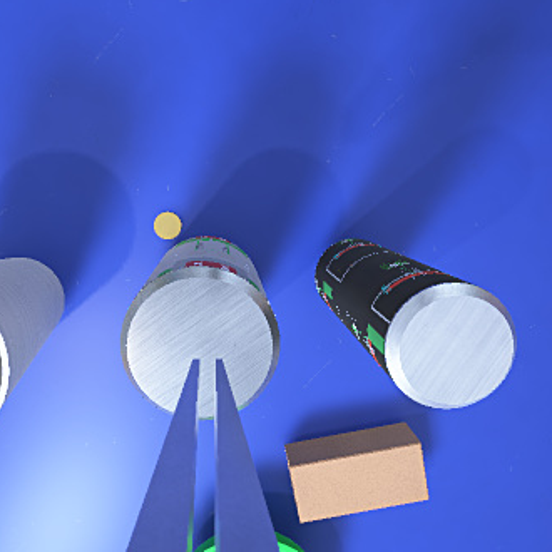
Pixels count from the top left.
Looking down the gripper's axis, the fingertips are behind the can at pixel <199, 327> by 56 millimeters.
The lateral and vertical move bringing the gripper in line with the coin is 29 millimeters left and 29 millimeters up.
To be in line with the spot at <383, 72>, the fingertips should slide 117 millimeters right.
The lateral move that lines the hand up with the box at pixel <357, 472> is 101 millimeters right.
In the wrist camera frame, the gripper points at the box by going down.
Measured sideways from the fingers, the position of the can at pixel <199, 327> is 4 millimeters left.
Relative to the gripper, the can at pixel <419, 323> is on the right.
